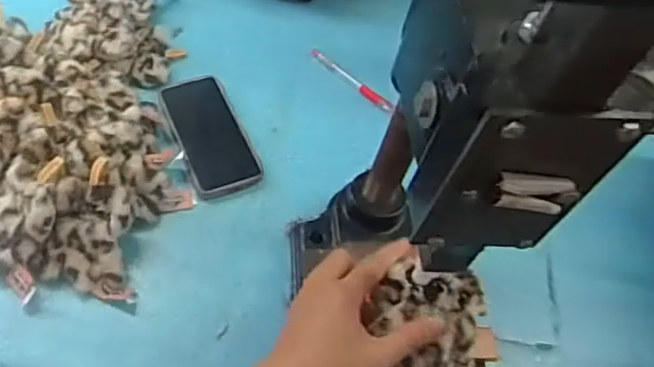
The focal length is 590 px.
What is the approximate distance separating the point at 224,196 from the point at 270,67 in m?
0.207

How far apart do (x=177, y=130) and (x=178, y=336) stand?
0.245 meters

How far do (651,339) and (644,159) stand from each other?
173mm

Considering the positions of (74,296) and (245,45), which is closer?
(74,296)

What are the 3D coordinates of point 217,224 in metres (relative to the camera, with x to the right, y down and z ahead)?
(-0.120, 0.044, 0.630)

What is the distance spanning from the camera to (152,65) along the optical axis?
712 millimetres

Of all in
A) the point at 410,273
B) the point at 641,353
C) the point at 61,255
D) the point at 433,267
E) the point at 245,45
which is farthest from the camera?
the point at 245,45

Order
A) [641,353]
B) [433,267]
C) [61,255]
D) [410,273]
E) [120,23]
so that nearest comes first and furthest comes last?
1. [433,267]
2. [410,273]
3. [61,255]
4. [641,353]
5. [120,23]

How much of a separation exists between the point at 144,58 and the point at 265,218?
26.6 centimetres

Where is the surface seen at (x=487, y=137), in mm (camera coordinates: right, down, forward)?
(74, -23, 300)

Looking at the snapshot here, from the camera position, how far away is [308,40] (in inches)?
31.80

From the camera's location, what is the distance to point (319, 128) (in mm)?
710

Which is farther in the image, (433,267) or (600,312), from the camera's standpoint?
(600,312)

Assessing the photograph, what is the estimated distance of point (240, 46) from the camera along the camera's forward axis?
0.775m

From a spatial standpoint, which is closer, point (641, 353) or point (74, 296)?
point (74, 296)

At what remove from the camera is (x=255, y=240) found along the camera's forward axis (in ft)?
2.073

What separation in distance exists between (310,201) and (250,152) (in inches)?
3.62

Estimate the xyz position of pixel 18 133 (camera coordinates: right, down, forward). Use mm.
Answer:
(-333, -53, 581)

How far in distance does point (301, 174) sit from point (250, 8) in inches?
11.51

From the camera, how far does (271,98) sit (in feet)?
2.399

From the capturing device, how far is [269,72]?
757 mm

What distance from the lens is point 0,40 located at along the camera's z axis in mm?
624

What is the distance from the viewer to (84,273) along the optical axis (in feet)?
1.816
